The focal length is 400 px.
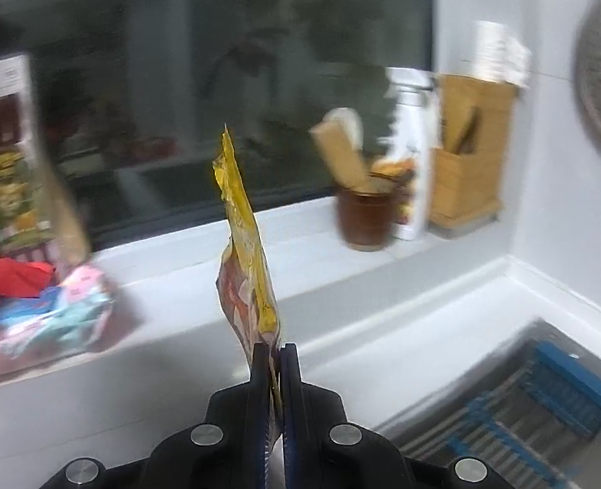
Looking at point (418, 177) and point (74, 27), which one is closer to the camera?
point (74, 27)

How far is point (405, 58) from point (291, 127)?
0.845 ft

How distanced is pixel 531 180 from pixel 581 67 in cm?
24.2

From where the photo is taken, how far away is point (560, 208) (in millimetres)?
616

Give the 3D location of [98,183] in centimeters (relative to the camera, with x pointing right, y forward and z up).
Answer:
(-25.4, 45.7, 7.9)

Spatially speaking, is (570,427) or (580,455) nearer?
(580,455)

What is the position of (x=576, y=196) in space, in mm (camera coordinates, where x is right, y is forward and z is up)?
(488, 581, 87)

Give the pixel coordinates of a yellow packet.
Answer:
[247,258]

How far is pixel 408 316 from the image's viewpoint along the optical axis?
0.60 m

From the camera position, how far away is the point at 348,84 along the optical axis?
1.956 feet

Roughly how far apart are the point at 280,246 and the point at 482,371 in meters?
0.35

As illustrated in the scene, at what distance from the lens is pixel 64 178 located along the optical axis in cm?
42.4

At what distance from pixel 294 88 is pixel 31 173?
14.73 inches

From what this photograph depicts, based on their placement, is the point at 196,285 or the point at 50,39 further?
the point at 196,285

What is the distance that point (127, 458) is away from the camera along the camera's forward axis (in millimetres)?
438

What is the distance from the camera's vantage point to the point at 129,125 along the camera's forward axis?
0.45 m

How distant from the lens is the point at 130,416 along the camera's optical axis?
0.42 metres

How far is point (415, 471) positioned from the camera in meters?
0.07
